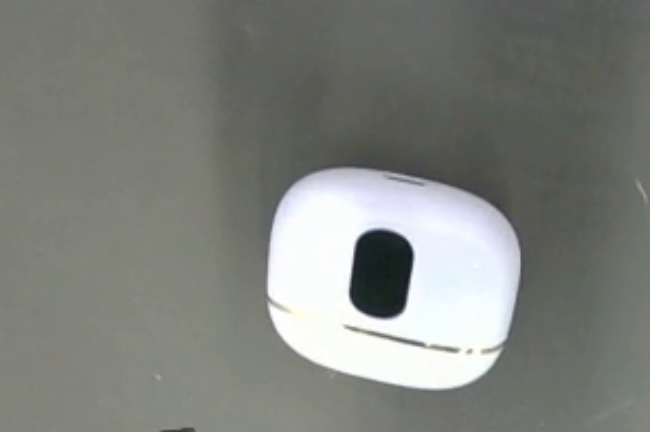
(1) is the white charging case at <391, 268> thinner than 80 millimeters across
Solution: yes
